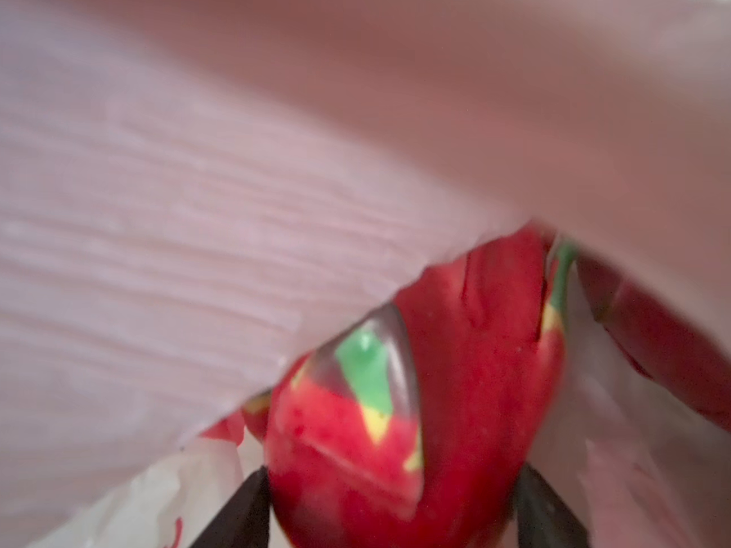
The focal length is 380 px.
camera to the spot at <404, 443> distance pls
[cm] Roughly is fine. Say it as you would aloud.
Eight centimetres.

What distance is the spot at <310, 395> from the camera at (cm)? Roughly is fine. Say it as you would aloud.
Nine centimetres.

I'd like the distance from the camera to the spot at <444, 369>. [cm] Roughly is fine. Say it as you would aloud.
Nine centimetres.

How far does the spot at <424, 424> lie from the point of view of this shot (cm)? Roughly is fine. Say it as you would aloud.
Eight centimetres.

What's the depth of the spot at <373, 469> in this frame (cm)? Roughly is fine. Say it as you would aloud.
Eight centimetres.

I'm checking: the spot at <425, 463> further than 10 centimetres from the camera? (yes/no)
No.

